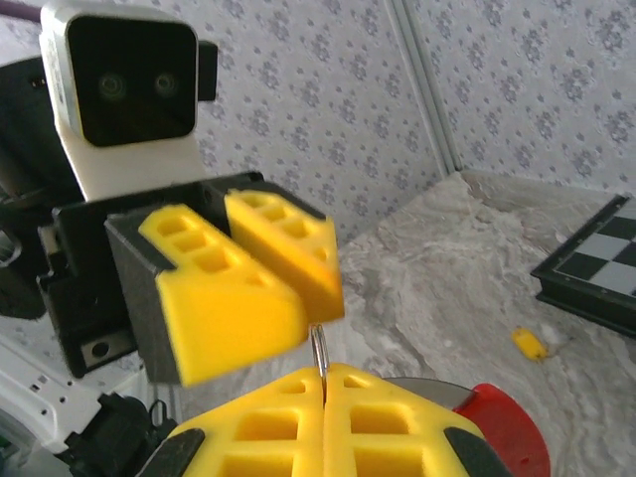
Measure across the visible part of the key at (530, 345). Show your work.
Real size: about 4.4 cm
Edges: (515, 330), (543, 358)
Size in pixels = sqrt((543 - 515)^2 + (358 - 330)^2) = 40 px
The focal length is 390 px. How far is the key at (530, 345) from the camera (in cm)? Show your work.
Depth = focal length * real size / size in pixels = 390 * 4.4 / 40 = 42.9 cm
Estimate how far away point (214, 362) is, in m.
0.102
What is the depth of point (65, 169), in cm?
18.5
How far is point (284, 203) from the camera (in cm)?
14.5
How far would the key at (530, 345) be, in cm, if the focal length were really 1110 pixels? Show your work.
Depth = focal length * real size / size in pixels = 1110 * 4.4 / 40 = 122.1 cm
